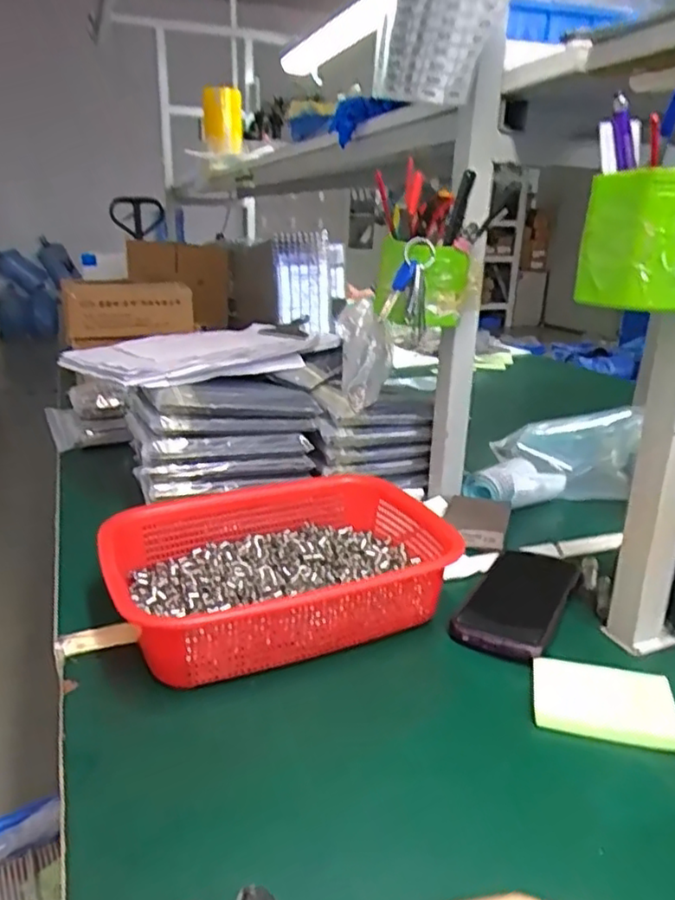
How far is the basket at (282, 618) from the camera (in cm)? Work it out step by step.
Edge pixels: (115, 609), (457, 531)
True size across the line of sight ≈ 31.3 cm
Size in pixels = sqrt((457 - 115)^2 + (609 - 531)^2) = 351 px
Focal length ≈ 650 px
Depth = focal length * true size / size in pixels = 650 * 31.3 / 351 = 58.0 cm
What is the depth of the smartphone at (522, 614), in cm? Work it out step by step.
Edge pixels: (536, 553), (489, 654)
True size across the line of sight ≈ 10.0 cm
Size in pixels = sqrt((536 - 489)^2 + (654 - 553)^2) = 111 px
Depth = focal length * true size / size in pixels = 650 * 10.0 / 111 = 58.6 cm
